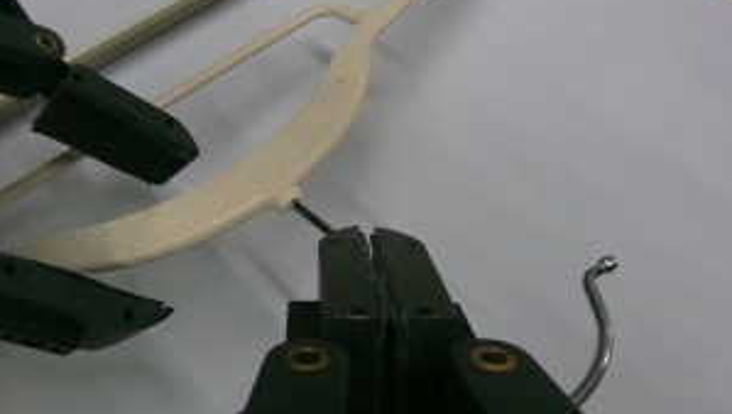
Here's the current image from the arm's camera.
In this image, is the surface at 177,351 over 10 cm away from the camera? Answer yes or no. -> yes
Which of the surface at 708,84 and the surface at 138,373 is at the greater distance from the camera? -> the surface at 708,84
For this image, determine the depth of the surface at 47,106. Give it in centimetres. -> 13.5 cm
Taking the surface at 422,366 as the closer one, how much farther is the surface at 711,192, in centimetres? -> 12.5 cm
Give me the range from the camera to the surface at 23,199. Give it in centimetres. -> 17.3 cm
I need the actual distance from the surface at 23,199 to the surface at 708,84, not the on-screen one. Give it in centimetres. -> 26.0 cm
